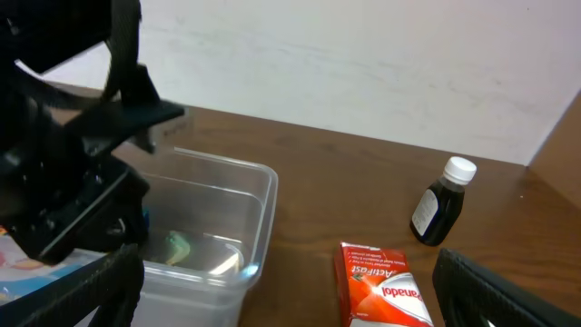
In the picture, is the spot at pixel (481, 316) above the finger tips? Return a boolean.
False
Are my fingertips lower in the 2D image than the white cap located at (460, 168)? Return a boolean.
True
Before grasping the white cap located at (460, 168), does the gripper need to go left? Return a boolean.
False
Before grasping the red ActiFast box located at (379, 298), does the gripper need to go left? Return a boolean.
False
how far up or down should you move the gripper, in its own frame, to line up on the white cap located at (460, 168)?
Down: 2.8 inches
